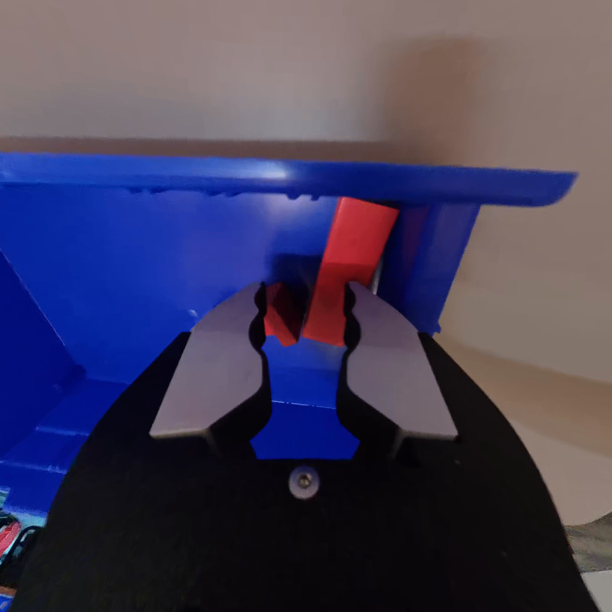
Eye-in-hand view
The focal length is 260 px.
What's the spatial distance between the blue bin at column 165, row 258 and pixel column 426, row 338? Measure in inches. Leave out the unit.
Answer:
6.3
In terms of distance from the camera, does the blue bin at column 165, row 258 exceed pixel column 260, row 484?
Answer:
yes
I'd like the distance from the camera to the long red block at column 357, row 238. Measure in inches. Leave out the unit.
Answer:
5.1
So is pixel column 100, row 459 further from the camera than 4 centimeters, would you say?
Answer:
yes
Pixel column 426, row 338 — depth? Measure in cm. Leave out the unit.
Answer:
8.9
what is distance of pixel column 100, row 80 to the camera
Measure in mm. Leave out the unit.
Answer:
122
